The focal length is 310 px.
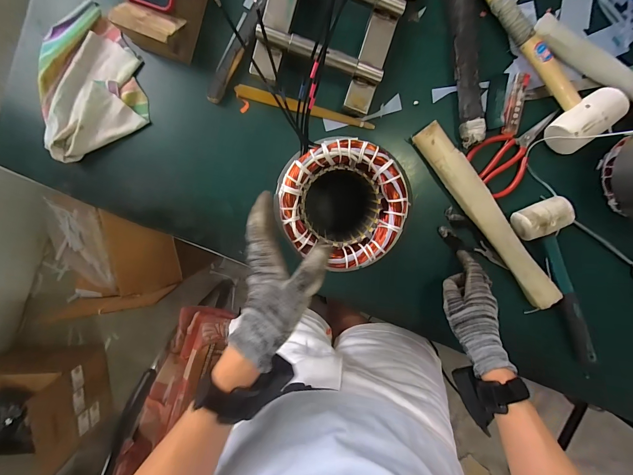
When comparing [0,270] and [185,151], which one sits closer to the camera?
[185,151]

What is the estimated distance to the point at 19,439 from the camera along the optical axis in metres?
1.003

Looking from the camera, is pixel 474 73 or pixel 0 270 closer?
pixel 474 73

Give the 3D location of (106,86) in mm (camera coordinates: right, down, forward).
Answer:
(-307, -220, 446)

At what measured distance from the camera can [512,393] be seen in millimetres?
348

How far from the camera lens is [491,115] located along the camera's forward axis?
0.461 m

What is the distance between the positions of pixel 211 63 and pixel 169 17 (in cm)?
7.0

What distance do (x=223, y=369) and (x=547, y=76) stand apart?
22.07 inches

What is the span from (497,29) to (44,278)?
162.0 centimetres

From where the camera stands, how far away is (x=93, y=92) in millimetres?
441

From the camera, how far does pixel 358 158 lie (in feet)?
1.017

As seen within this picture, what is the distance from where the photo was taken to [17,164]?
464 millimetres

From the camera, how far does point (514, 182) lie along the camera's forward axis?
0.472m

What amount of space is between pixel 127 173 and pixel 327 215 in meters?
0.322

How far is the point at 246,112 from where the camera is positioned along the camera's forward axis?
0.469m

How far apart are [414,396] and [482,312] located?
14.9cm

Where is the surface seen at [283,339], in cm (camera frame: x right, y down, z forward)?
(-3.0, 9.3, 27.7)

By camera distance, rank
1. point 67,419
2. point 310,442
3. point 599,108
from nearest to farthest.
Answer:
point 310,442 → point 599,108 → point 67,419

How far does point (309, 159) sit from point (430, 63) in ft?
0.955

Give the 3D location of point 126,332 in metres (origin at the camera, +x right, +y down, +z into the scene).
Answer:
(-0.794, 0.396, 1.278)

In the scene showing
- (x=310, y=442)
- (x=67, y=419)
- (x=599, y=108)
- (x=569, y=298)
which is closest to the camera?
(x=310, y=442)

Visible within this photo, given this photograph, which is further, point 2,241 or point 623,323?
point 2,241

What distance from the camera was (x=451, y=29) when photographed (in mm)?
439
